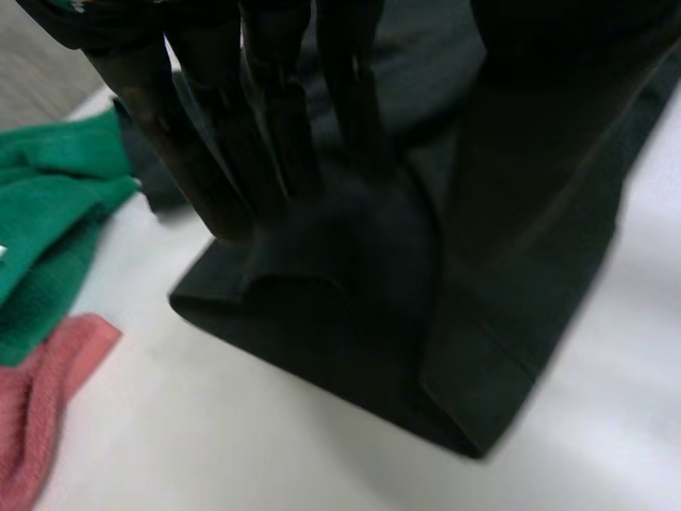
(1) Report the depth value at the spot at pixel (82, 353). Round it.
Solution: 0.28 metres.
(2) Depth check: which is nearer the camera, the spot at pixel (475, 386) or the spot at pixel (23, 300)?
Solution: The spot at pixel (475, 386).
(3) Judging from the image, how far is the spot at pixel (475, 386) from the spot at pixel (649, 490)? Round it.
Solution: 0.07 metres.
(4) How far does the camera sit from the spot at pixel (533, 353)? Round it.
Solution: 0.18 metres.
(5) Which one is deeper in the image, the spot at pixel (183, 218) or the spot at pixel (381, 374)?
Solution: The spot at pixel (183, 218).
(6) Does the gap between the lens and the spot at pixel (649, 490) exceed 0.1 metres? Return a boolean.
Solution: True
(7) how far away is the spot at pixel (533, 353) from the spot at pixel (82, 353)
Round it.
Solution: 0.28 metres.
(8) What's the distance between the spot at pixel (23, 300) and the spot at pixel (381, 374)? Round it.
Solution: 0.27 metres.
